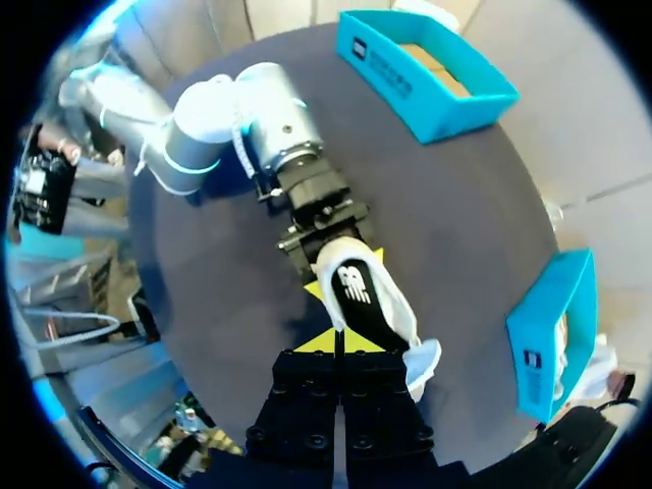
The distance from the camera to pixel (445, 320) is 33.9 cm.
Pixel (342, 100) is at a depth of 37.0 cm.
From where the picture was taken, the insole located at (356, 291) is about 29.4 cm away.
Relative to the camera, pixel (488, 174) sits at a depth of 38.1 cm.
The camera sees pixel (206, 374) at a depth of 29.2 cm.
A string stretched from pixel (488, 174) to the insole located at (356, 291) would measure 39.9 cm.
Seen from the camera, pixel (232, 375) lies at a depth of 29.8 cm.
